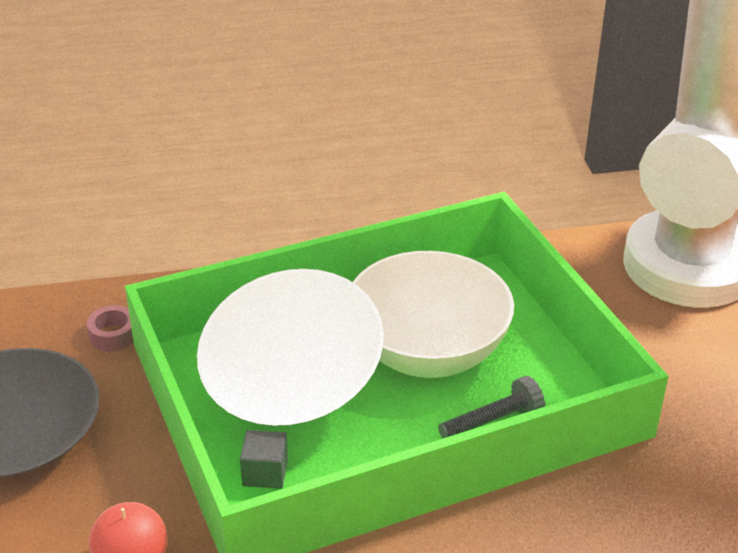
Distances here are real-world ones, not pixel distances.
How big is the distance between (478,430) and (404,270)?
0.831 feet

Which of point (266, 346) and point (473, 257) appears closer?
point (266, 346)

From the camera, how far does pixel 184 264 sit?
2.67 metres

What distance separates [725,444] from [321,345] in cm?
37.2

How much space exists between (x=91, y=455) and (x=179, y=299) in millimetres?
175

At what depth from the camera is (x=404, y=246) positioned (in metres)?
1.24

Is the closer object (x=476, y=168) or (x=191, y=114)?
(x=476, y=168)

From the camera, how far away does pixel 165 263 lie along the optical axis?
2679mm

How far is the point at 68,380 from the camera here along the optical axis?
3.671ft

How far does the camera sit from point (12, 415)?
1.10 metres

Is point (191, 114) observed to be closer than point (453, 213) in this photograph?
No

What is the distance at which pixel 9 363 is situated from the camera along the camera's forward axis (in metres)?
1.13

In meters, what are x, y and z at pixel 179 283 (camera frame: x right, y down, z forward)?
(-0.179, 0.006, 1.150)

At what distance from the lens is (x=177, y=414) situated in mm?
1017

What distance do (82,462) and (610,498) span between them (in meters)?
0.46

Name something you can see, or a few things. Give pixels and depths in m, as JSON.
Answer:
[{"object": "bolt", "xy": [518, 401], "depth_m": 1.087}, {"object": "bowl", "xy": [290, 346], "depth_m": 1.116}]

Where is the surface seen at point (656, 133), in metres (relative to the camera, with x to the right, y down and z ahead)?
(0.686, -0.343, 2.909)

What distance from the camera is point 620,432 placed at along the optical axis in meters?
1.06
